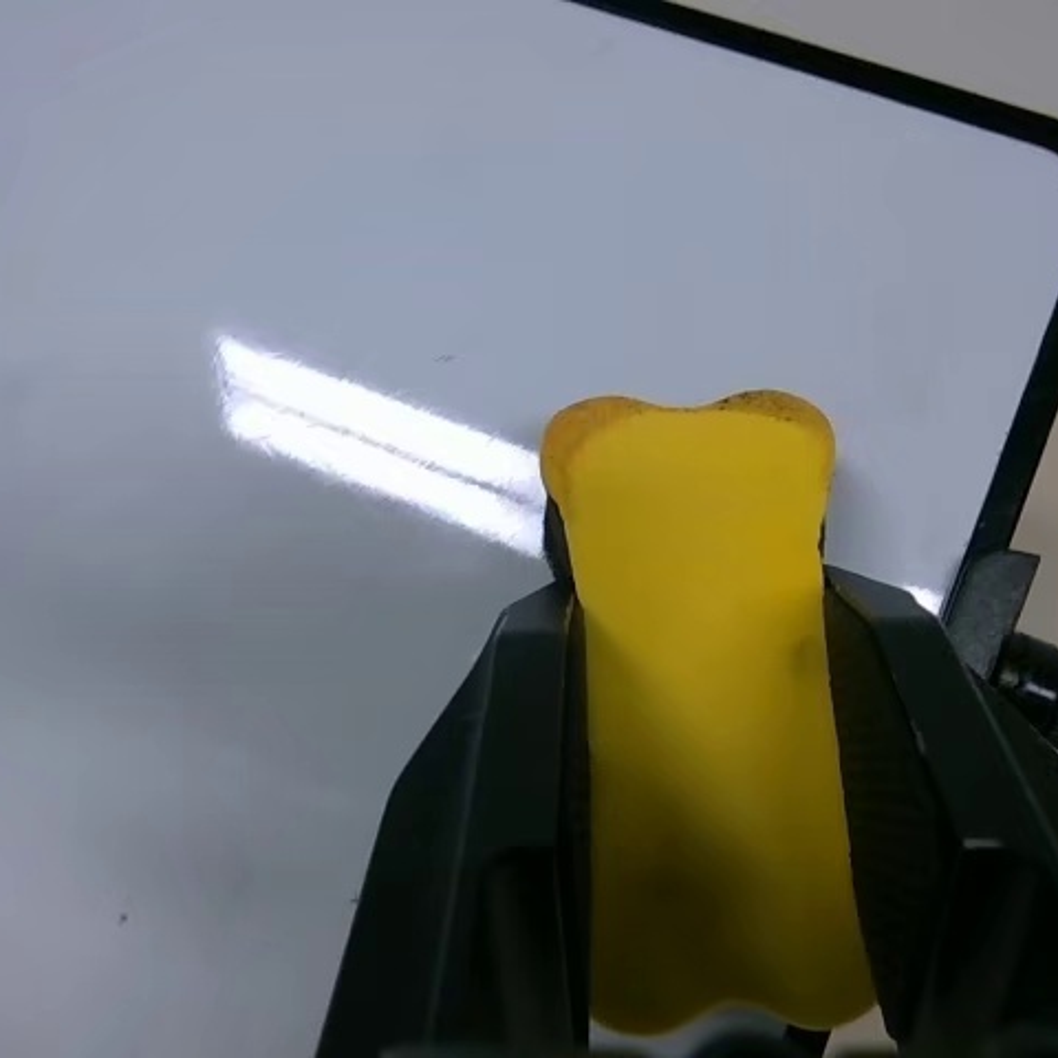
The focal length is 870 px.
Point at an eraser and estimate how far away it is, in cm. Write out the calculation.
Pixel: (699, 684)
Edges: (685, 407), (728, 1003)
Size in pixels = √((728 − 685)² + (1003 − 407)²) = 598 px
Actual size ≈ 6.4 cm
Depth = focal length × actual size / size in pixels = 870 × 6.4 / 598 = 9.3 cm
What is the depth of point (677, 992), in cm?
8.7
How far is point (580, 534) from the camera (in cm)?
9.7
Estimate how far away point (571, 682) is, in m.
0.08
